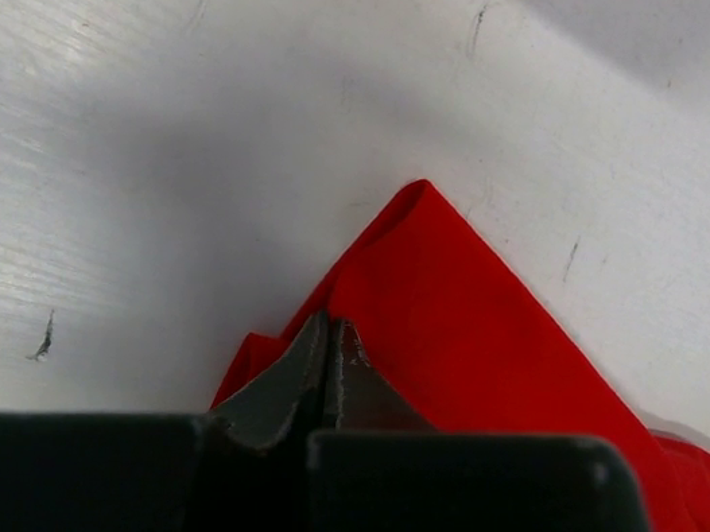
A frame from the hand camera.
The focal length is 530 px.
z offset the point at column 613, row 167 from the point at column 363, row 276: 2.6 cm
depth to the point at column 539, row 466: 3.2 cm
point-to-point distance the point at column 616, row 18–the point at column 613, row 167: 4.8 cm
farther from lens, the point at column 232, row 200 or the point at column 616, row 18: the point at column 616, row 18
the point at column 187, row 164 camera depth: 13.2 cm
